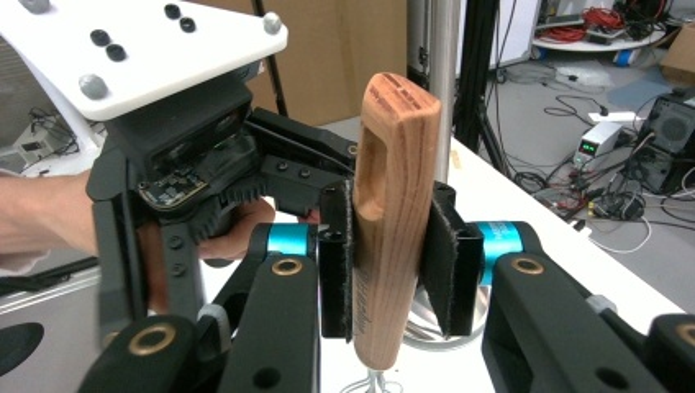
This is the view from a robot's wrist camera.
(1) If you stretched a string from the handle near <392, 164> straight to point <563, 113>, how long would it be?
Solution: Just about 222.2 cm.
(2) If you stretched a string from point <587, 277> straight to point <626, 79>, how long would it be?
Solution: Just about 234.7 cm.
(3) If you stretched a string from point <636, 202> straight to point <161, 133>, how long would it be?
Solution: Just about 165.0 cm.
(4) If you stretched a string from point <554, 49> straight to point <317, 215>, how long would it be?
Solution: Just about 297.3 cm.
